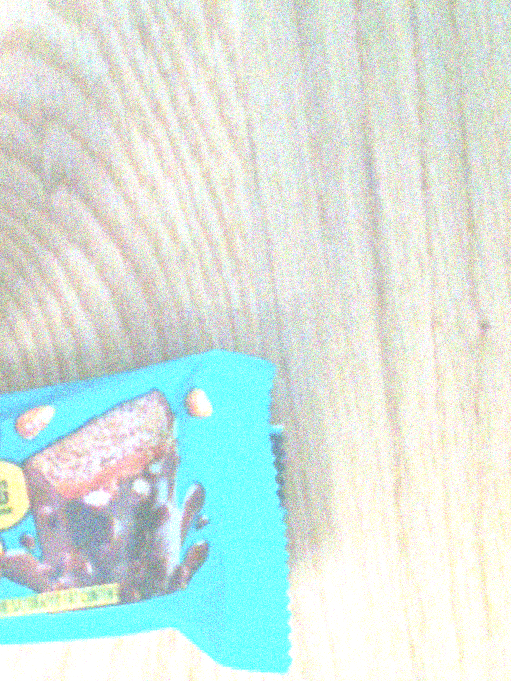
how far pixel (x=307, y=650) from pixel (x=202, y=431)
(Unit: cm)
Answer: They're about 5.8 cm apart.
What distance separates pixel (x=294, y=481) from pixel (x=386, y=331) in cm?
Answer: They're about 3.3 cm apart.
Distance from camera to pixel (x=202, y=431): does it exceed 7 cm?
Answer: Yes
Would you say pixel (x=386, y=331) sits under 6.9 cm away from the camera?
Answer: No
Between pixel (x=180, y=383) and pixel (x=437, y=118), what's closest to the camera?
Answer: Pixel (x=180, y=383) is closest.
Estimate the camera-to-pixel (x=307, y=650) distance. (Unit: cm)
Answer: Around 16.6 cm.
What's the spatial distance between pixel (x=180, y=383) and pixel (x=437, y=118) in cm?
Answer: About 6.9 cm.
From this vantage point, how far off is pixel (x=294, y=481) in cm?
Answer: Its depth is about 16.3 cm.
